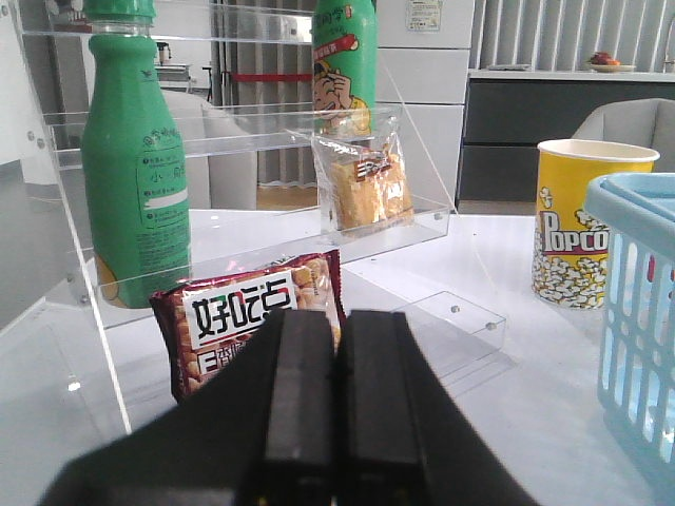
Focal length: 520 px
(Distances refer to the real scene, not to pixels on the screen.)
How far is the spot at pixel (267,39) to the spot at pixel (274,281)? About 11.7 inches
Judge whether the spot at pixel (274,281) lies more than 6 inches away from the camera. Yes
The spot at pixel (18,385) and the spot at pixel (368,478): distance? About 18.8 inches
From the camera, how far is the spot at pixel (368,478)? About 2.7 inches
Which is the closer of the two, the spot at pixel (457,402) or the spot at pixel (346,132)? The spot at pixel (457,402)
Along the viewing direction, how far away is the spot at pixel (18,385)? About 17.5 inches
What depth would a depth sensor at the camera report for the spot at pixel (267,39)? About 21.4 inches
